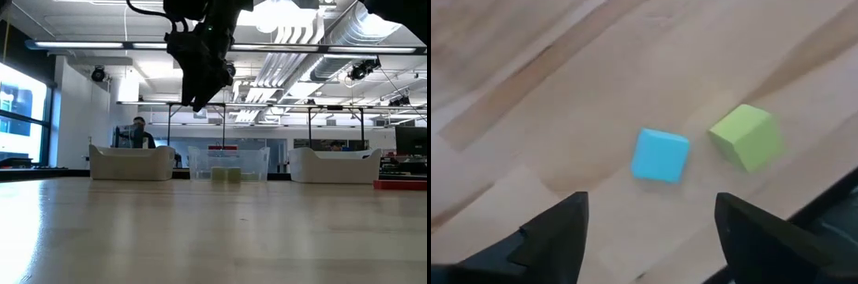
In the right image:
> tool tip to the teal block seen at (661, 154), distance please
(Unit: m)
0.092
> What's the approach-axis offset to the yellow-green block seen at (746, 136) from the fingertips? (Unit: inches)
3.1
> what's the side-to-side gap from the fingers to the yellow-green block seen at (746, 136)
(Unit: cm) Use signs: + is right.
+6.0
